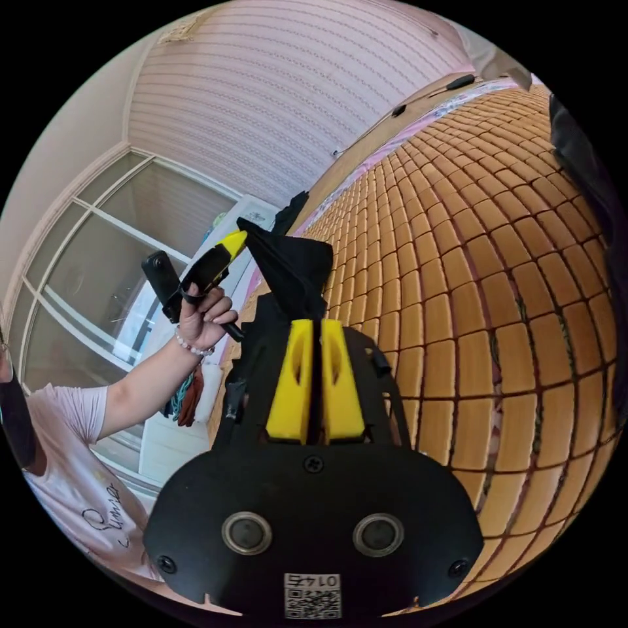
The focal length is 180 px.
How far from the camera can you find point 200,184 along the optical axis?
1.48 m

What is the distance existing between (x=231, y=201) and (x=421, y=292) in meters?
2.25

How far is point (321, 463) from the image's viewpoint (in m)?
0.04

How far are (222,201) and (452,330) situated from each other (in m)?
2.32

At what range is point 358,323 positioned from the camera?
21.1 cm

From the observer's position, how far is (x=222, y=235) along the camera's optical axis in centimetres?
141.5

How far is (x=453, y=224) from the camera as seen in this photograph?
13.5 centimetres

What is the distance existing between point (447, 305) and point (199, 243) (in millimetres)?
2164

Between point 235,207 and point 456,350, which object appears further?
point 235,207

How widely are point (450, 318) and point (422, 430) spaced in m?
0.08

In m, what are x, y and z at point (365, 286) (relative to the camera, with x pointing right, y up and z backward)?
(0.065, 0.042, -0.227)

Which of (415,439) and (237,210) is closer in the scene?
(415,439)

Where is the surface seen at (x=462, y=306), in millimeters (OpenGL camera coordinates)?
(108, 10, -108)

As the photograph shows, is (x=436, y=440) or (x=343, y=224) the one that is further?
(x=343, y=224)

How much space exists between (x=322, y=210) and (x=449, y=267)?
2.057 ft

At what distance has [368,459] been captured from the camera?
0.04 m

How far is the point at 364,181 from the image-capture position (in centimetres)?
39.4

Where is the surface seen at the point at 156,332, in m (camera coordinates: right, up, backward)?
(-1.153, -0.094, -1.048)

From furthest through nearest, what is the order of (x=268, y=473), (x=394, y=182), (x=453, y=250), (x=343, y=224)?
1. (x=343, y=224)
2. (x=394, y=182)
3. (x=453, y=250)
4. (x=268, y=473)

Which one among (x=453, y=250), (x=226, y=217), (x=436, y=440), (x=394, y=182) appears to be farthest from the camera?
(x=226, y=217)

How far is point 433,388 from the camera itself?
0.10 metres

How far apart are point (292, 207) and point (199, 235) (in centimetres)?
108.9

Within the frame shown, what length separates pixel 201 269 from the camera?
192mm
